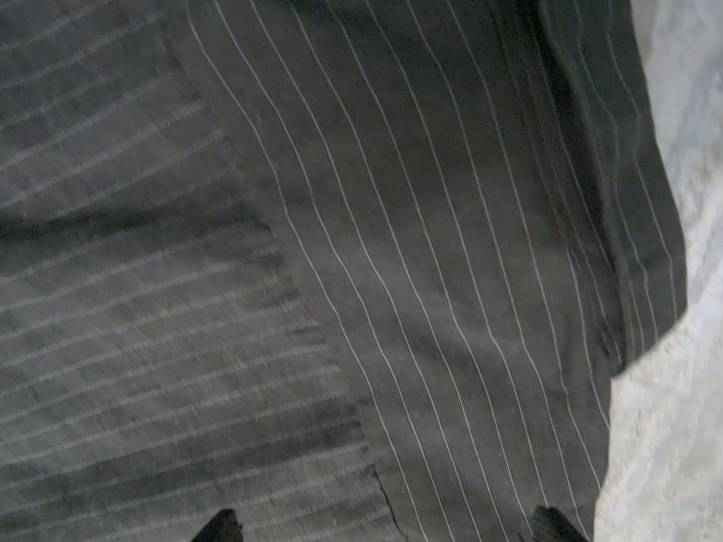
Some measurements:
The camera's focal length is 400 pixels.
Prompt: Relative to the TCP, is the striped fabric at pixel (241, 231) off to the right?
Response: No

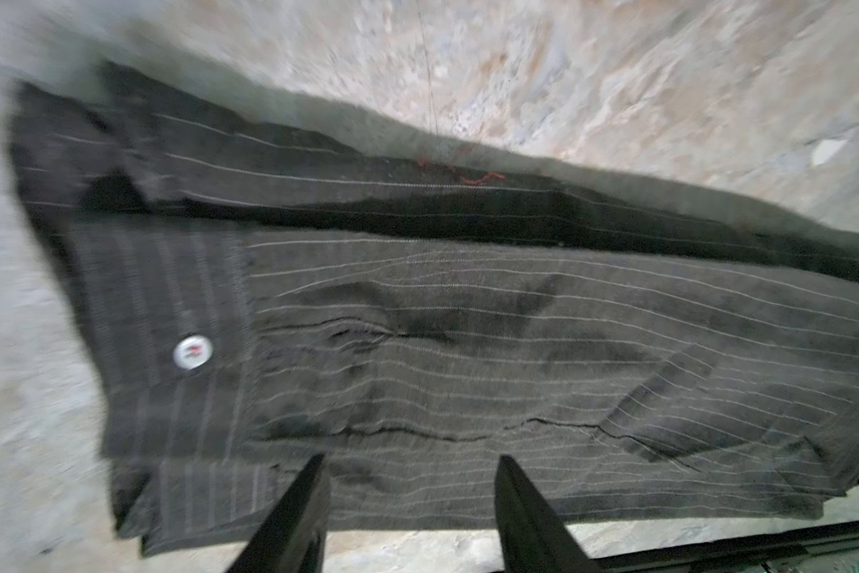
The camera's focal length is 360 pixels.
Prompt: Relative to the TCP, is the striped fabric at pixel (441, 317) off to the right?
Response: Yes

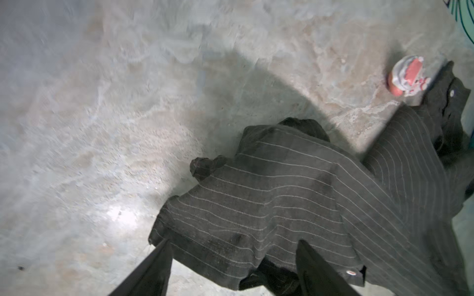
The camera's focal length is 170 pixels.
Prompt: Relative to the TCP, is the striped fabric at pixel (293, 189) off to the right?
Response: Yes

